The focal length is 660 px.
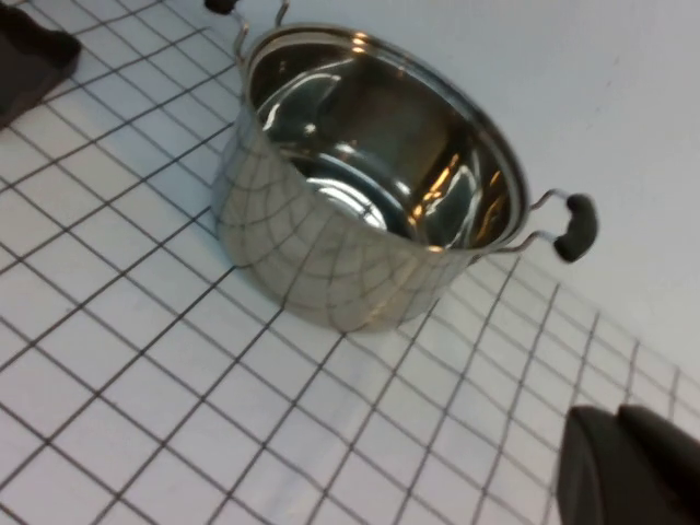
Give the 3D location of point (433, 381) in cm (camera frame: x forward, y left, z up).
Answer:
(52.7, -6.8, -8.3)

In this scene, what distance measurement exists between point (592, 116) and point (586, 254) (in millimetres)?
144

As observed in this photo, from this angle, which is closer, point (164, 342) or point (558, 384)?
point (164, 342)

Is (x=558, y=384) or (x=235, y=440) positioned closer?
(x=235, y=440)

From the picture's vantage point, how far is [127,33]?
2.015 feet

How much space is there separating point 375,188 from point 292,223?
0.597 ft

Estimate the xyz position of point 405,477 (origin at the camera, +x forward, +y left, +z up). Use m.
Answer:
(0.462, -0.040, -0.139)

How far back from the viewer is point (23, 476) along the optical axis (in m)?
0.359

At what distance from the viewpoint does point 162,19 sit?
0.649 metres

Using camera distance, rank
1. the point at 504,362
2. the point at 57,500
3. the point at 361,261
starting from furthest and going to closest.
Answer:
the point at 504,362 > the point at 361,261 > the point at 57,500

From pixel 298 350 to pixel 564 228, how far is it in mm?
305

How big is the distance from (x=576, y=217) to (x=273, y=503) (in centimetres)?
30.5

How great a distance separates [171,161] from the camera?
21.40 inches

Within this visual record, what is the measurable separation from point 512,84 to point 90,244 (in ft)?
1.213

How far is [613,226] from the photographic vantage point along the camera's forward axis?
2.034 ft

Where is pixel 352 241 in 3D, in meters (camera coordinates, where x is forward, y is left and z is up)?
(0.424, -0.003, 0.023)

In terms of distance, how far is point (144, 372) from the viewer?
0.425m

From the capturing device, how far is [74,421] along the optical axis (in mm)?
388

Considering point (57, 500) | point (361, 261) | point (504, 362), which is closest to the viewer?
point (57, 500)

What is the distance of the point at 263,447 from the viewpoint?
0.428 metres

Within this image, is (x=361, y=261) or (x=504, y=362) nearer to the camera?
(x=361, y=261)

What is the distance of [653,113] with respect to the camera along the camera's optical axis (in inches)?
21.20

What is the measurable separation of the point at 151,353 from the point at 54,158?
0.571ft
